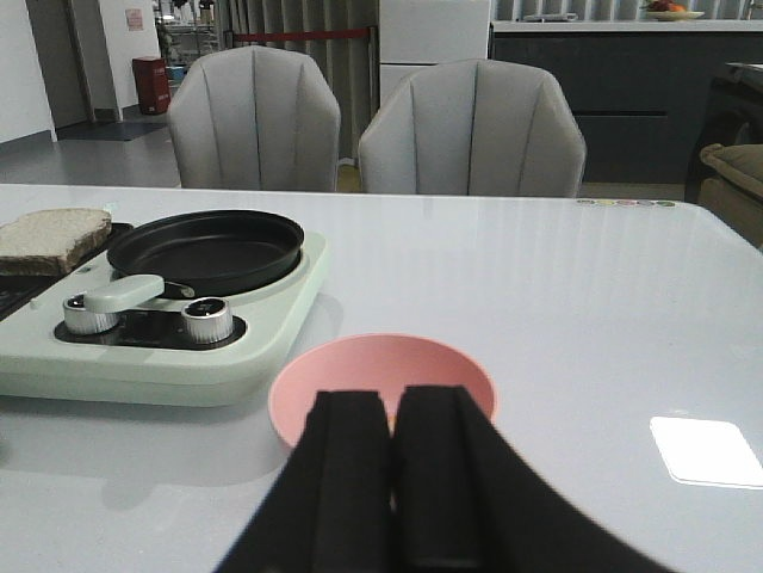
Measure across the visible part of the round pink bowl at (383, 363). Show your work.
Real span ≈ 12.9 cm
Edges: (268, 399), (481, 367)
Apparent span = √((481 − 268)² + (399 − 367)²) = 215 px
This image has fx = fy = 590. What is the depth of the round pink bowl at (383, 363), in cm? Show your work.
Depth = focal length × real span ÷ apparent span = 590 × 12.9 ÷ 215 = 35.4 cm
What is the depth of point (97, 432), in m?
0.400
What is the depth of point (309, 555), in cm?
7.0
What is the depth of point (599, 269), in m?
0.643
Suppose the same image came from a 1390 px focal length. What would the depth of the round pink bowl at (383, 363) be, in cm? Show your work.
Depth = focal length × real span ÷ apparent span = 1390 × 12.9 ÷ 215 = 83.4 cm
